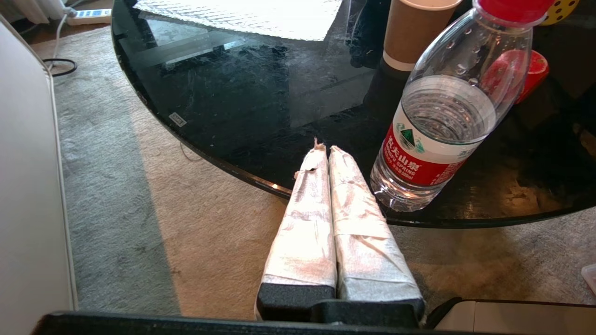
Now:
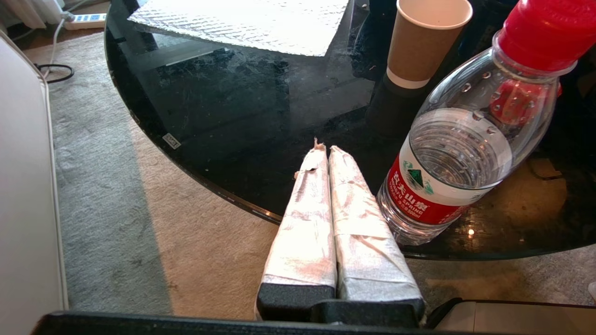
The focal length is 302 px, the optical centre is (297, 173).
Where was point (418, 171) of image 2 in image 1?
[410, 130]
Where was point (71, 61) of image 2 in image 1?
[74, 55]
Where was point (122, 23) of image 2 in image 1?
[128, 11]
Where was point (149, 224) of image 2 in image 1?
[152, 213]
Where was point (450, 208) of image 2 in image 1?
[440, 167]
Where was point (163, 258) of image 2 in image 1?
[166, 245]
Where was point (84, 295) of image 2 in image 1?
[89, 280]
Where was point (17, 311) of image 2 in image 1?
[29, 287]
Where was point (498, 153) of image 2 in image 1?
[480, 108]
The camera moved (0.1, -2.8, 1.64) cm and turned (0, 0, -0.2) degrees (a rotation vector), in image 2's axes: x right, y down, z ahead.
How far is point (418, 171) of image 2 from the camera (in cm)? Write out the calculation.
Match in image 1: (410, 130)
Lens distortion: small
Without the rotation = (410, 130) rotated by (0, 0, 0.2) degrees = (410, 130)
Disparity in y = 130 - 171 = -41 px
Pixels from centre = 130 - 173 = -43 px
Depth = (focal length * move down - pixels from centre * move ahead) / disparity = (302 * (-2.8) - (-43) * 1.64) / (-41) = (-845.6 - (-70.52)) / (-41) = -775.08 / (-41) = 18.9 cm
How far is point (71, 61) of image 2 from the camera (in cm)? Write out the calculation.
Match in image 1: (74, 55)
Lens distortion: small
Without the rotation = (74, 55) rotated by (0, 0, 0.2) degrees = (74, 54)
Disparity in y = 54 - 61 = -7 px, too small to triangulate
Estimated depth ≈ 106.9 cm
